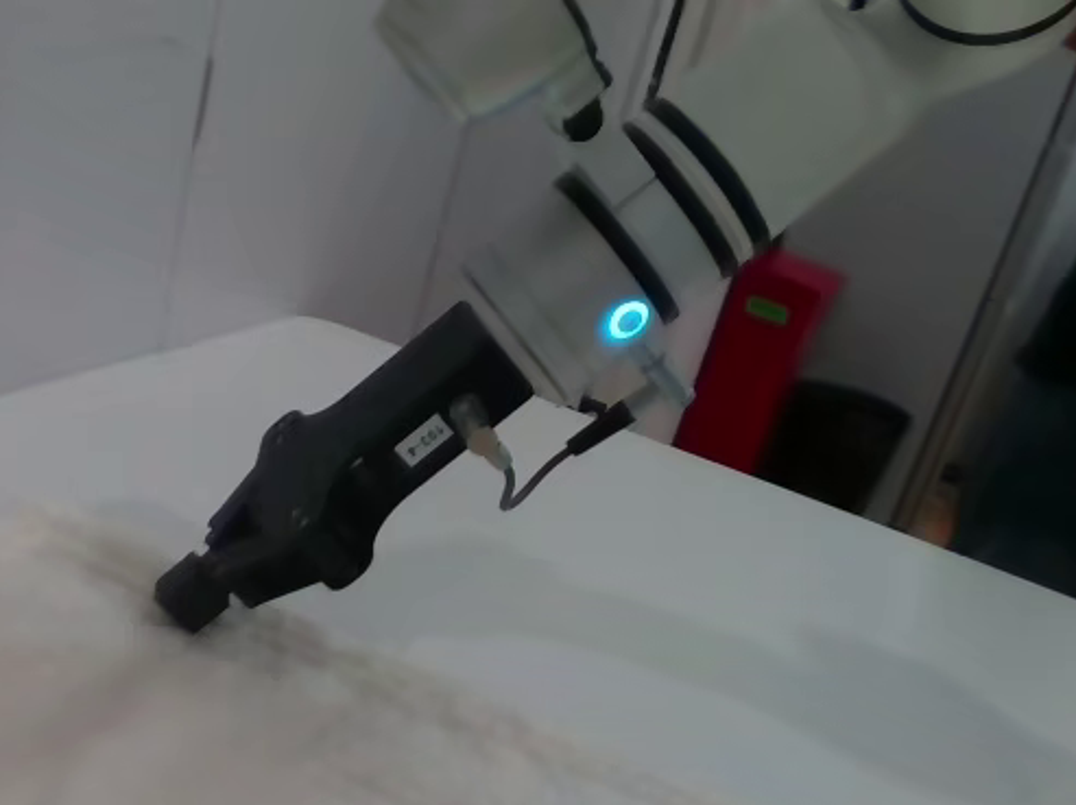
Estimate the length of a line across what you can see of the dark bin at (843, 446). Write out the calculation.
Real size ≈ 23.4 cm
Edges: (777, 419), (890, 466)
Size in the image = sqrt((890 - 777)^2 + (466 - 419)^2) = 122 px
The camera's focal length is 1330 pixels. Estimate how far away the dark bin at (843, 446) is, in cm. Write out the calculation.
Distance from the camera = focal length * real size / size in the image = 1330 * 23.4 / 122 = 255.1 cm
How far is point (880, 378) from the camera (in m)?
2.632
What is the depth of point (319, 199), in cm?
82.6
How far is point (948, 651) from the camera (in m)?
0.627
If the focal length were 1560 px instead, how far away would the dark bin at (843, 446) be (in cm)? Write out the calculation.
Distance from the camera = focal length * real size / size in the image = 1560 * 23.4 / 122 = 299.2 cm
